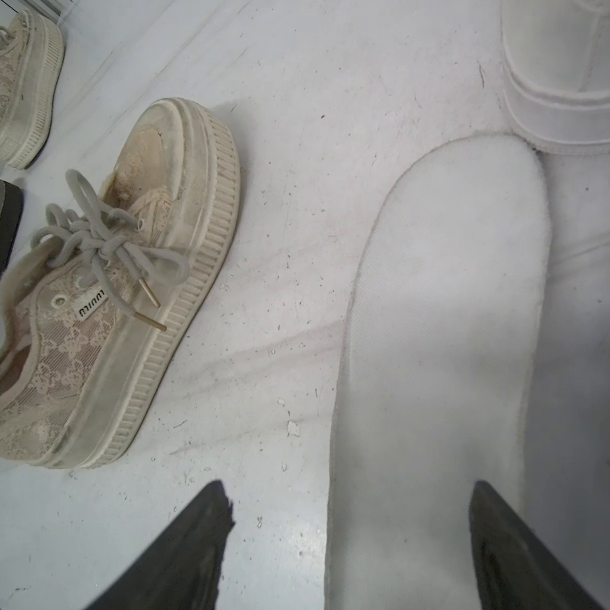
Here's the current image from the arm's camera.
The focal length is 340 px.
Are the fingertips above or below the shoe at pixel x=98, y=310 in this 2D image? Below.
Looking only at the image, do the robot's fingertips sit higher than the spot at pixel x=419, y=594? Yes.
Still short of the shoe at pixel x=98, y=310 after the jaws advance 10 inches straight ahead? No.
